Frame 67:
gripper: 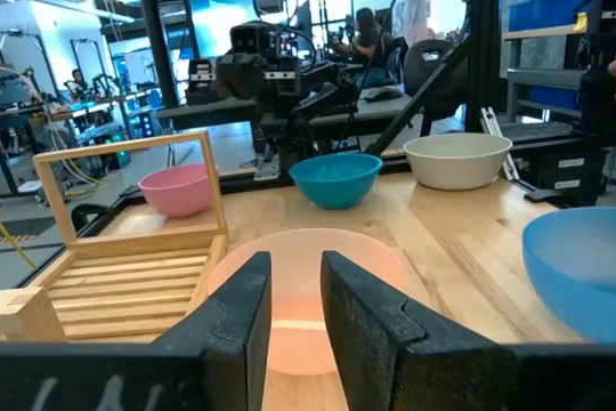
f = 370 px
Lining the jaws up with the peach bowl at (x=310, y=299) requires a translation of 1 inch right and 7 inches down.
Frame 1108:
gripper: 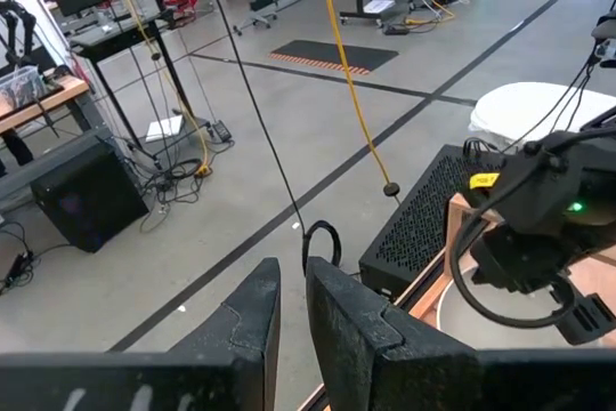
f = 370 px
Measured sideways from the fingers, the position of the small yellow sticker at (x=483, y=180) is 9 inches right.
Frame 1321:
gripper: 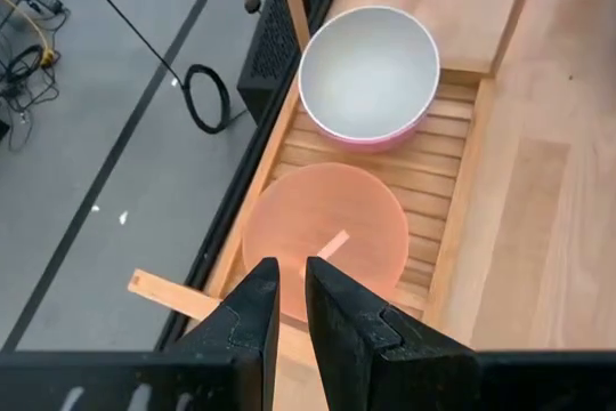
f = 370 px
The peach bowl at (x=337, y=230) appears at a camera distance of 17 inches.
